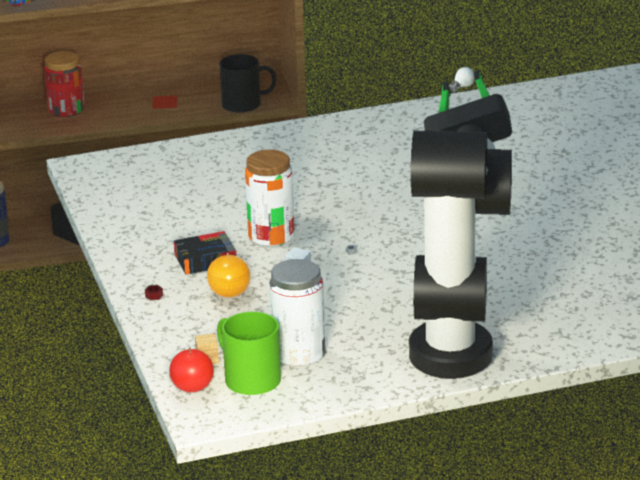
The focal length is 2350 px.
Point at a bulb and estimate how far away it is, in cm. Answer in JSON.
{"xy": [462, 79], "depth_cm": 365.8}
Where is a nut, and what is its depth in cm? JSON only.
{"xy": [154, 292], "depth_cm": 373.9}
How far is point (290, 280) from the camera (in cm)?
349.4
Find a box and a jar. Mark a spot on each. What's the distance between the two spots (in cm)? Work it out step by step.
Box: at (202, 251), depth ≈ 381.8 cm
Jar: at (298, 311), depth ≈ 350.8 cm
Offset in the image plane ≈ 18.2 cm
Depth offset = 381.8 - 350.8 = 31.0 cm
Straight-line distance = √(offset in the image plane² + depth offset²) = √(18.2² + 31.0²) = 35.9 cm
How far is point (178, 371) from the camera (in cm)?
347.6
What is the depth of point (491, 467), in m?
4.48
